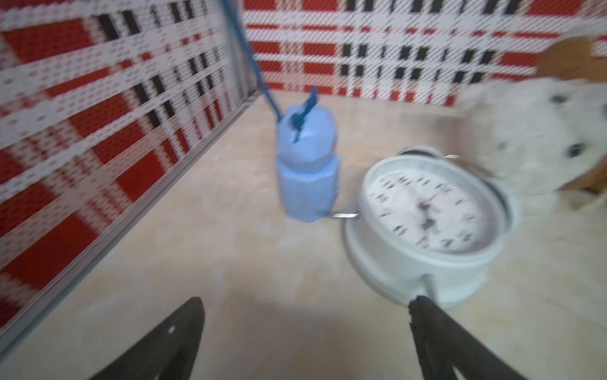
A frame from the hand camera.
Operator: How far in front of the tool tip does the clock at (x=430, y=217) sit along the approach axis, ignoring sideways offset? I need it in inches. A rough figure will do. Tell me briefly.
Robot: The clock at (x=430, y=217): 3 inches.
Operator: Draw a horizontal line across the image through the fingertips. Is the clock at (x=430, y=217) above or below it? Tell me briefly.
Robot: The clock at (x=430, y=217) appears above the fingertips in the image.
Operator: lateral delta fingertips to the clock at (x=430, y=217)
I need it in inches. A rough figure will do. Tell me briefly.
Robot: It comes to 4 inches right.
